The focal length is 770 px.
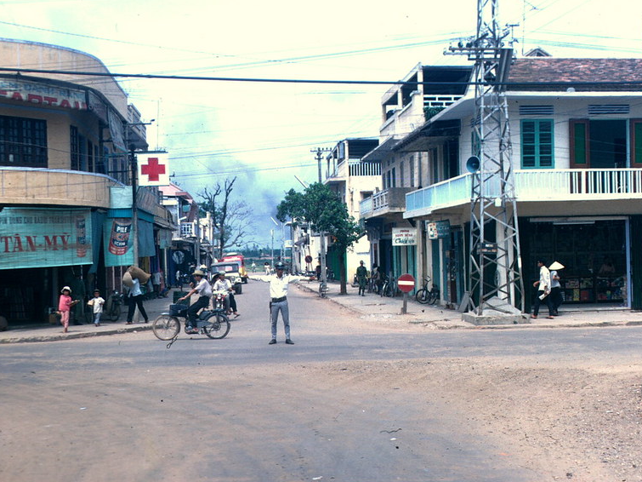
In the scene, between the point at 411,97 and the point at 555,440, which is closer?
the point at 555,440

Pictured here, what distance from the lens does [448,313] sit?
27098mm

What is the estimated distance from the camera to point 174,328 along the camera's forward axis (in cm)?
1901

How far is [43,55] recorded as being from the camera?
79.4 feet

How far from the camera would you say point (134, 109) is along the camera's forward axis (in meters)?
40.7

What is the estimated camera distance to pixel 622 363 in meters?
13.7

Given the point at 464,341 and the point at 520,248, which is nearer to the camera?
the point at 464,341

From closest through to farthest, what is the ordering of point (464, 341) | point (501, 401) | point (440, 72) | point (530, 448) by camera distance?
point (530, 448), point (501, 401), point (464, 341), point (440, 72)

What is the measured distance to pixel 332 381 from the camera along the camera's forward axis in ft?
40.4

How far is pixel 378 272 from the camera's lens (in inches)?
1746

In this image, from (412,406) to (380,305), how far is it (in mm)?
23575

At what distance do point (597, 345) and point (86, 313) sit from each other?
1793 centimetres

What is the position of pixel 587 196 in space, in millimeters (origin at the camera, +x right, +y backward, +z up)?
(8536, -24605, 1430)

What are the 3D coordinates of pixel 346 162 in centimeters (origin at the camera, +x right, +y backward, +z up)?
(215, -6476, 663)

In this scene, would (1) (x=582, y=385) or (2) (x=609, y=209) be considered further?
(2) (x=609, y=209)

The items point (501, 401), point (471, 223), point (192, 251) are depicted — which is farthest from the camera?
point (192, 251)

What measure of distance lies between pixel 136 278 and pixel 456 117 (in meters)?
12.7

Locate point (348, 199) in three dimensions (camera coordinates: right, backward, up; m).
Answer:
(2.28, -64.35, 3.45)

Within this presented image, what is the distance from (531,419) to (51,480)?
5.54 meters

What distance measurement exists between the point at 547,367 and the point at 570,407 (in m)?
3.49

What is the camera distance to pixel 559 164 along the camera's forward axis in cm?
2599

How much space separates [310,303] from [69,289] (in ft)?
54.6

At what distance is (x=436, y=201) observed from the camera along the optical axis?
29374 mm
